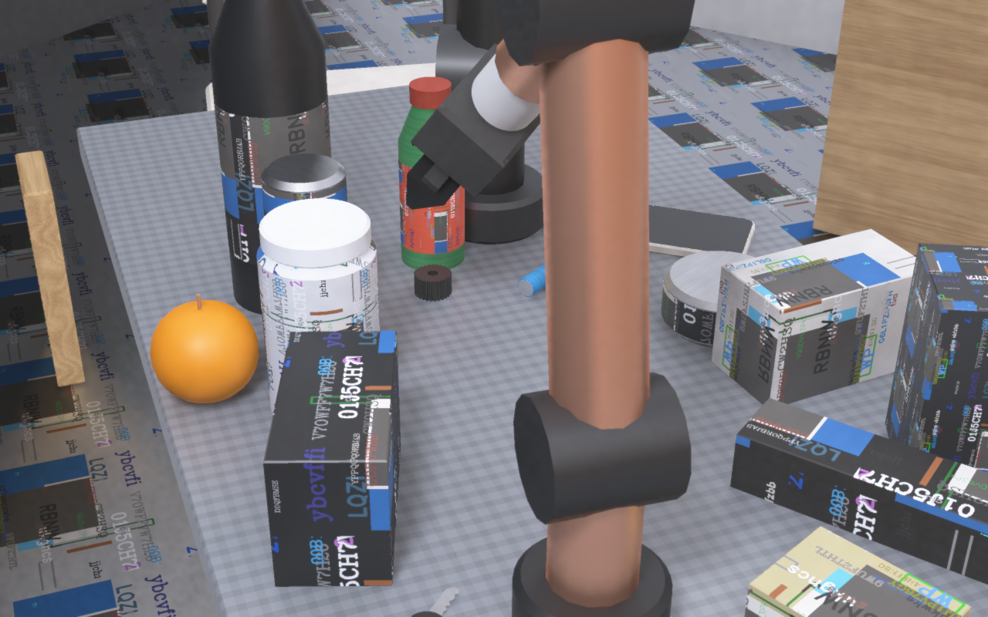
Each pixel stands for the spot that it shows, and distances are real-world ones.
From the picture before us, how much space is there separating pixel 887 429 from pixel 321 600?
14.47 inches

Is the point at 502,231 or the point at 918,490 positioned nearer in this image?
the point at 918,490

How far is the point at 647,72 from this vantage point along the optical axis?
569 mm

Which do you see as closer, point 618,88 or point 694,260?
point 618,88

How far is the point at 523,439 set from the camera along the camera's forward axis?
25.26 inches

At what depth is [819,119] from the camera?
330.3 cm

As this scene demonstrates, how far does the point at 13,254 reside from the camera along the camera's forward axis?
8.783ft

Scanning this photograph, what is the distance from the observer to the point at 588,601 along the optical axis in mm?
657

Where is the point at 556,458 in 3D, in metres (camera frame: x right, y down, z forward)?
(0.027, 0.066, 0.602)

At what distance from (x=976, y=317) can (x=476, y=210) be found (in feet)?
1.387

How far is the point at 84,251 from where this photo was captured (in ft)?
8.817

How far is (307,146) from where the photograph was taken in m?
0.907

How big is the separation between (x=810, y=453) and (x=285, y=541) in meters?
0.293

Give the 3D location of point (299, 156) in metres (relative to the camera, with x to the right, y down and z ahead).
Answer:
(-0.125, -0.098, 0.872)

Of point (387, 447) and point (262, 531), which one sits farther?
point (262, 531)

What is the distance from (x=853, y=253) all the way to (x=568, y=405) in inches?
13.94

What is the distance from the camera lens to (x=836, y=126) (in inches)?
105.07
